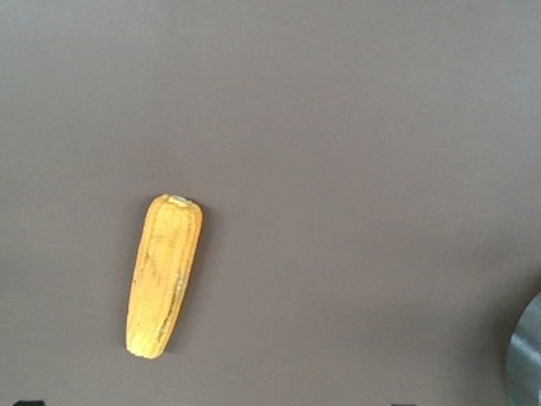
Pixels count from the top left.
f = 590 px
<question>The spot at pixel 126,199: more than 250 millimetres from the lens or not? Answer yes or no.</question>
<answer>yes</answer>
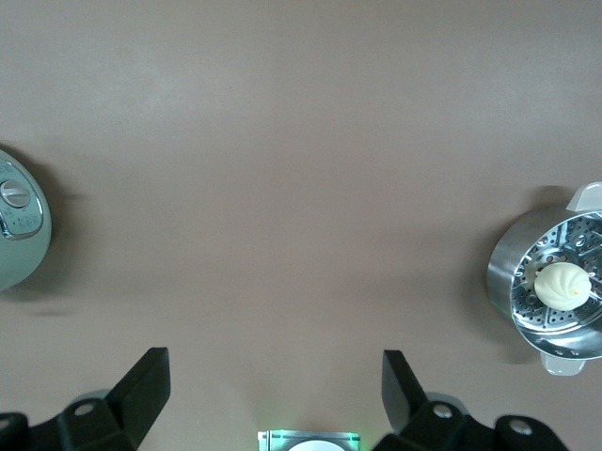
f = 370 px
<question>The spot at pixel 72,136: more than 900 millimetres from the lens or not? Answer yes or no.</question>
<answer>no</answer>
